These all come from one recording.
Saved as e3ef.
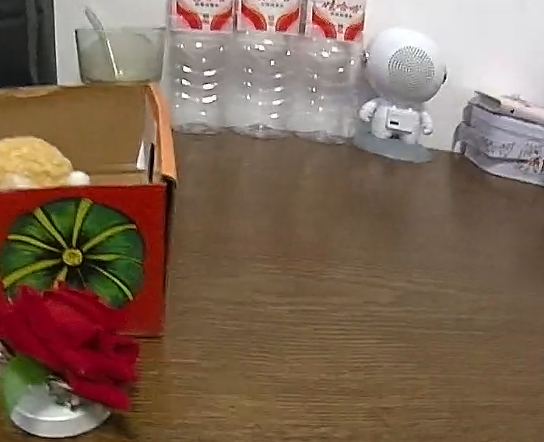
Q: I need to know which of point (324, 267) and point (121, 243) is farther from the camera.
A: point (324, 267)
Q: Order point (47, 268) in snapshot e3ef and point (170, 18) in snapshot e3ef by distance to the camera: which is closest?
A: point (47, 268) in snapshot e3ef
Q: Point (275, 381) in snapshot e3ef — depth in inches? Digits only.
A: 8.8
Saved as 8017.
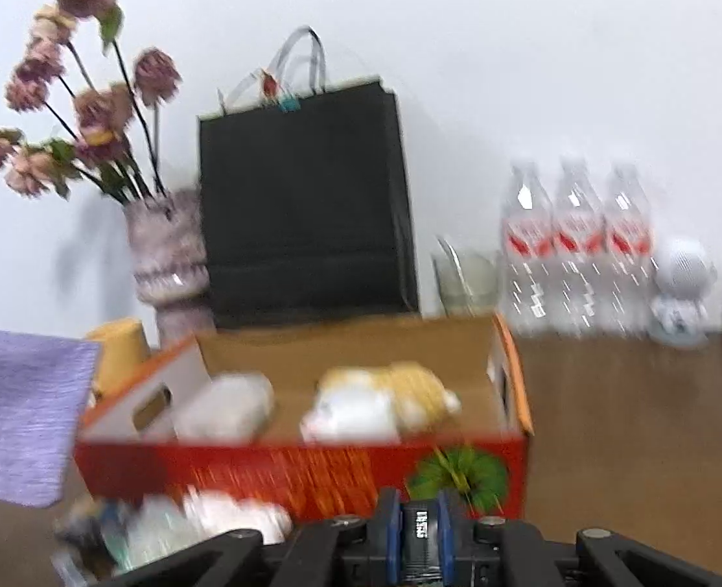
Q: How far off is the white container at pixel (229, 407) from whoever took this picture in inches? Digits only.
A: 15.5
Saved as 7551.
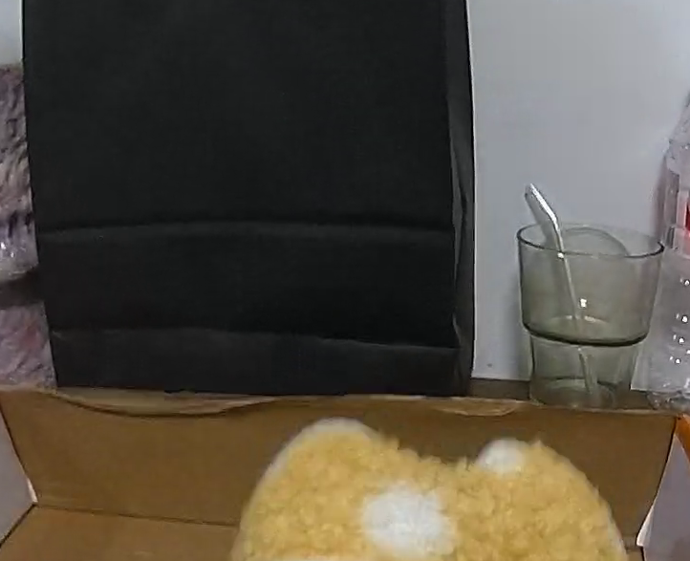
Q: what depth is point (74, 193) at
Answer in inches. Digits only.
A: 15.6
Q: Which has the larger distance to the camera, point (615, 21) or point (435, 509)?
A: point (615, 21)
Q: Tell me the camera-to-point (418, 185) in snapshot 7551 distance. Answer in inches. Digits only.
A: 13.3
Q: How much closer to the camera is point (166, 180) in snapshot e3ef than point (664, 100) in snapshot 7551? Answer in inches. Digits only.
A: 7.2
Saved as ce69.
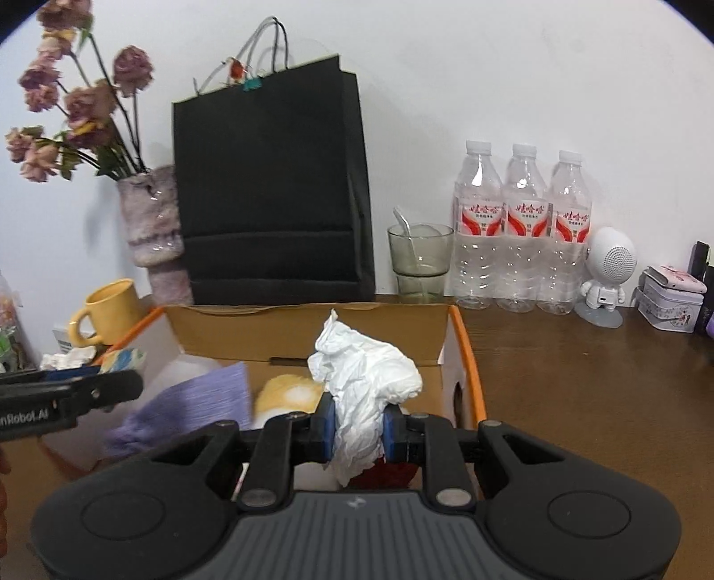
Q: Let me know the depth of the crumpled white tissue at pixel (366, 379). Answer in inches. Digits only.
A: 4.9
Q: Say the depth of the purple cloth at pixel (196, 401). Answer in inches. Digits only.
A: 9.1
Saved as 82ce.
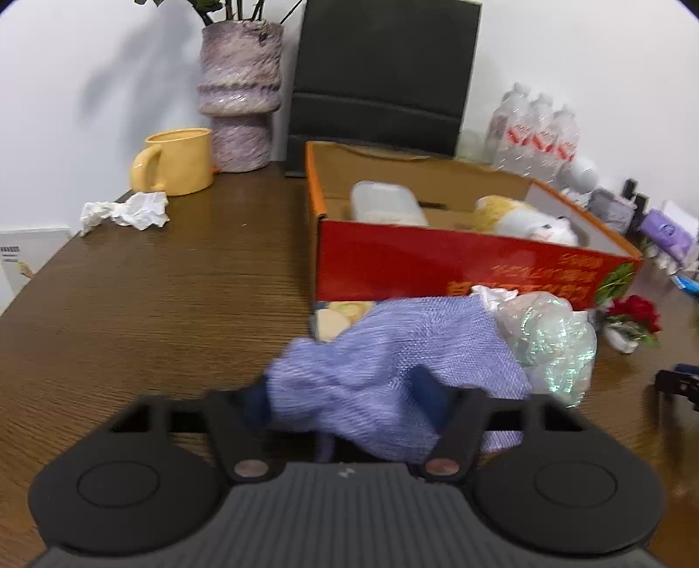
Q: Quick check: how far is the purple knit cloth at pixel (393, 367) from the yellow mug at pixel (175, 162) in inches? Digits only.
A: 14.3
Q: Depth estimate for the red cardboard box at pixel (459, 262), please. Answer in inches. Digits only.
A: 7.7
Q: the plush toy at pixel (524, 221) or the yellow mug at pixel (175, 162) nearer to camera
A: plush toy
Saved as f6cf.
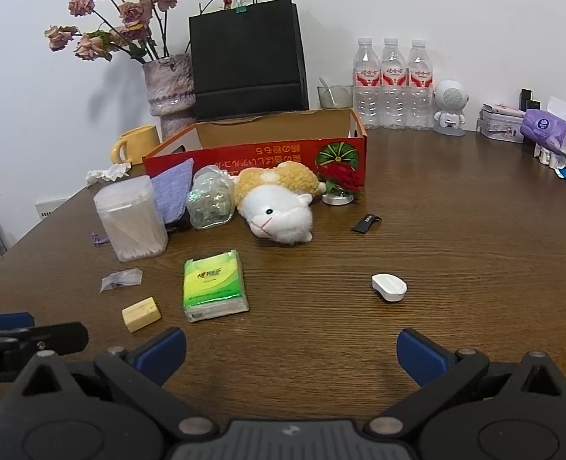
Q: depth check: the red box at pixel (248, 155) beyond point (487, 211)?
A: Yes
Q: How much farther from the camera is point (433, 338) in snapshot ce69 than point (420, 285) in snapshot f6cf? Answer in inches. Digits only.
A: 2.4
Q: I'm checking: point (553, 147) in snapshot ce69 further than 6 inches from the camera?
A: Yes
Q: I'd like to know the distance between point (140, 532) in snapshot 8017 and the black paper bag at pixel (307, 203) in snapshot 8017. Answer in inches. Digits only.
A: 16.2
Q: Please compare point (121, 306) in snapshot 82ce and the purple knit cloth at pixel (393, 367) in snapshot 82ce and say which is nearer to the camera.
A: purple knit cloth at pixel (393, 367) in snapshot 82ce
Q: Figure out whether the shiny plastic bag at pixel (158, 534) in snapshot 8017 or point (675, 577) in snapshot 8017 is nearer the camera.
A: point (675, 577) in snapshot 8017
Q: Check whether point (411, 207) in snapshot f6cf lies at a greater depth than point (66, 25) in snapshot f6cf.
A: No
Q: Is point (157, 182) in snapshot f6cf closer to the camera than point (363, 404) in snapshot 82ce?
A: No
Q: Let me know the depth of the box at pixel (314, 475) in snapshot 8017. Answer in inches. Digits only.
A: 10.4
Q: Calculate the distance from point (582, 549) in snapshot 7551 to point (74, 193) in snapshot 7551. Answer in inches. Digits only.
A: 13.8
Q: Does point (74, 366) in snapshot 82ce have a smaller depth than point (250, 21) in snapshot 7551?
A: Yes
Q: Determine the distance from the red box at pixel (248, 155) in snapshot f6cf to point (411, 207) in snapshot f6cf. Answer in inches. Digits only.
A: 8.8
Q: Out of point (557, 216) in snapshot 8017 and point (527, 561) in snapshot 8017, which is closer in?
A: point (527, 561) in snapshot 8017
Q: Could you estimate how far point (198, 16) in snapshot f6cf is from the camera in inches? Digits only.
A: 24.2
